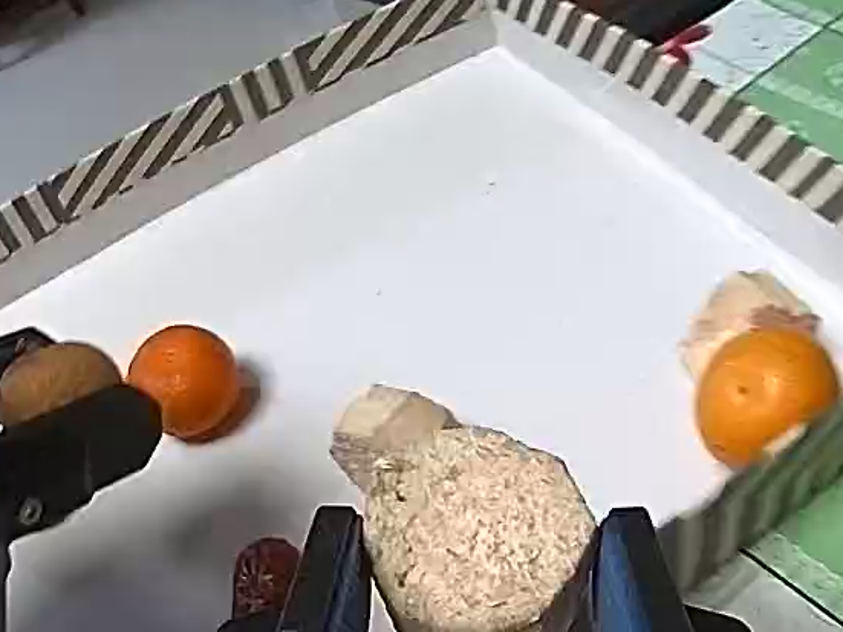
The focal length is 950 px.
> To carry the small orange at (765, 383) over to the brown fruit at (52, 375), should the arm head toward the left side of the frame?
Yes
> To keep the brown fruit at (52, 375) from colliding with the small orange at (765, 383), which sideways direction in the image should it not be moved, left or right?
Right
